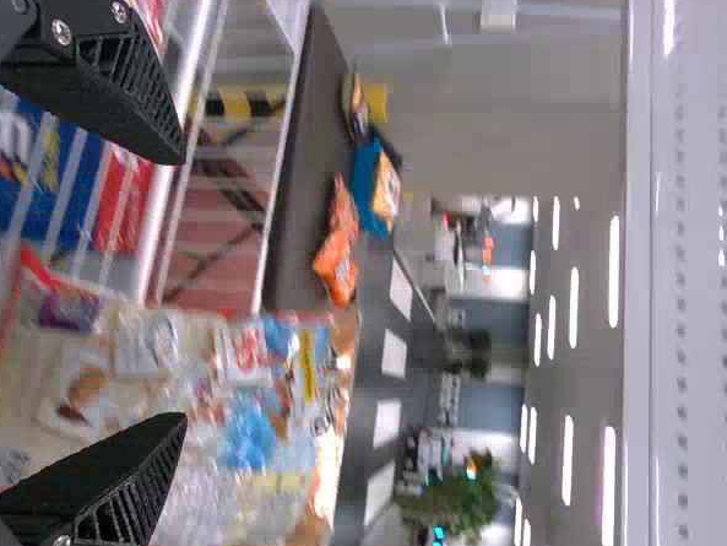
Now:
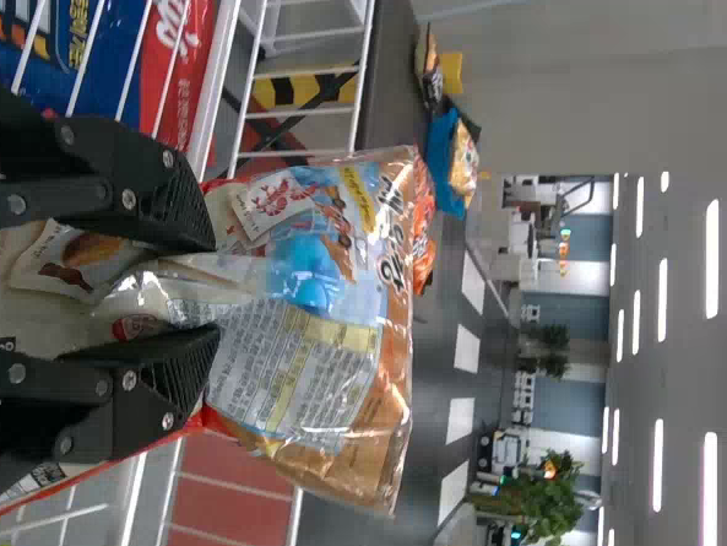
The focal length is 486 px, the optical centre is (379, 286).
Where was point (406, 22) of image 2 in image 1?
[332, 62]
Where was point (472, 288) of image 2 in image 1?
[400, 295]
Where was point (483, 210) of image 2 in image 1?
[412, 218]
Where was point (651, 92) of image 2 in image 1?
[552, 134]
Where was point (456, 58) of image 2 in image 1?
[381, 92]
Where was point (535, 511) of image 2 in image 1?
[457, 507]
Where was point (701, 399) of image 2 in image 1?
[604, 399]
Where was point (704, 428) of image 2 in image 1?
[604, 425]
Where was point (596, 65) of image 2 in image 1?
[505, 108]
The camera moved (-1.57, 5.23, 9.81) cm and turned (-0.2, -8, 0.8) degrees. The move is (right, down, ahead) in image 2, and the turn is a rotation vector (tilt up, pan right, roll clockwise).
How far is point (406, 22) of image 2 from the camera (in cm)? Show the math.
Match in image 1: (332, 62)
Lens distortion: small
Without the rotation = (332, 62) rotated by (0.2, 8, -0.8) degrees = (397, 61)
Disparity in y = 61 − 22 = 39 px
Pixels from centre = 61 − 286 = -225 px
Depth = (focal length × move down − pixels from centre × move ahead) ÷ disparity = (486 × 5.23 − (-225) × 9.81) ÷ 39 = (2541.78 − (-2207.25)) ÷ 39 = 4749.03 ÷ 39 = 121.8 cm
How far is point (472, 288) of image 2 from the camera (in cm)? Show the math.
Match in image 1: (400, 295)
Lens distortion: small
Without the rotation = (400, 295) rotated by (0.2, 8, -0.8) degrees = (469, 293)
Disparity in y = 293 − 288 = 5 px, too small to triangulate
Estimated depth ≈ 614.3 cm
